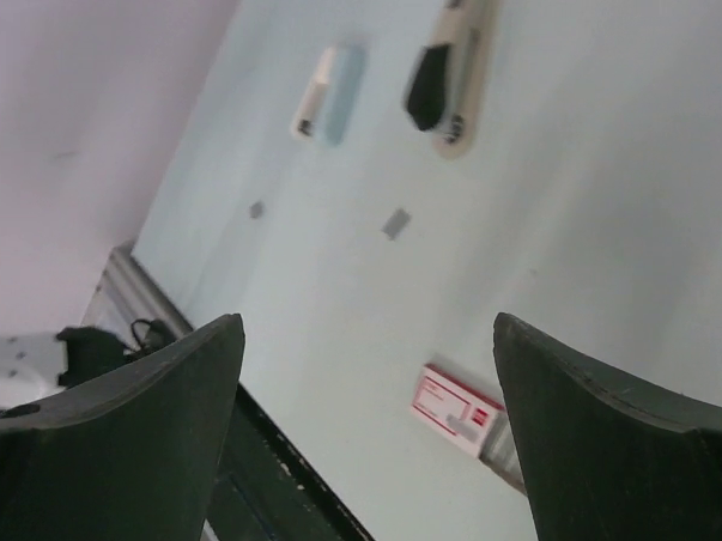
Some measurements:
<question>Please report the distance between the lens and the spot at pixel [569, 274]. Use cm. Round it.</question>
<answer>32 centimetres</answer>
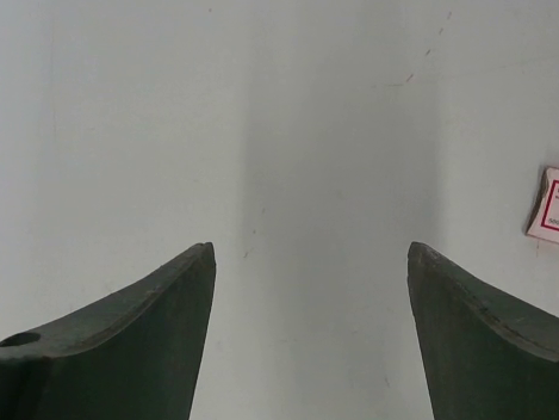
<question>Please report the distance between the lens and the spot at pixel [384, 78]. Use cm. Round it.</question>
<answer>29 centimetres</answer>
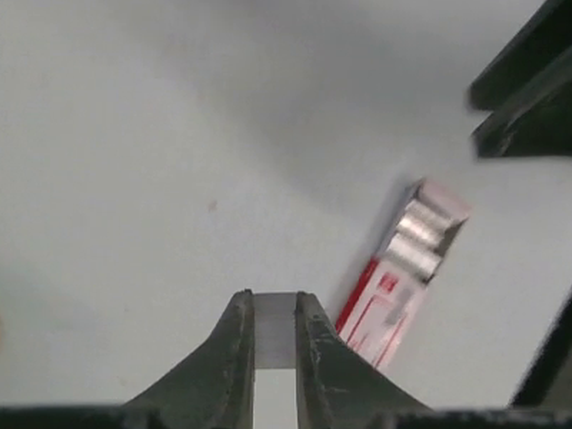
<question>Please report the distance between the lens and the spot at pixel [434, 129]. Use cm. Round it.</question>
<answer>36 centimetres</answer>
